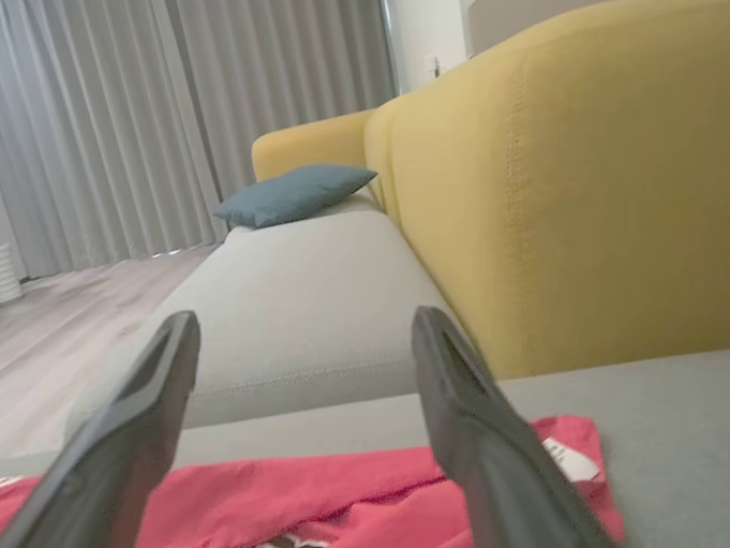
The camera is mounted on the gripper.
### How far back from the lens is the garment at (309,499) (centimeters)? No need to be exact.
Approximately 31 cm

### What's the distance from my viewpoint to the surface at (44,536) (centimeters)? No need to be exact.
Approximately 6 cm

### Not the pixel distance, the real one: how far is the garment at (309,499) from the teal cushion at (293,193) (centimeters)? No need to be exact.
Approximately 152 cm

### Is the yellow backrest at (577,178) more distant from the camera than 30 cm? Reply YES or NO.
YES

### Is the distance from the camera to the teal cushion at (293,193) greater than the distance to the surface at (400,360)? Reply YES or NO.
YES

### Give me the range from the camera to the surface at (681,291). Answer in centimeters. No need to be exact.
Approximately 56 cm

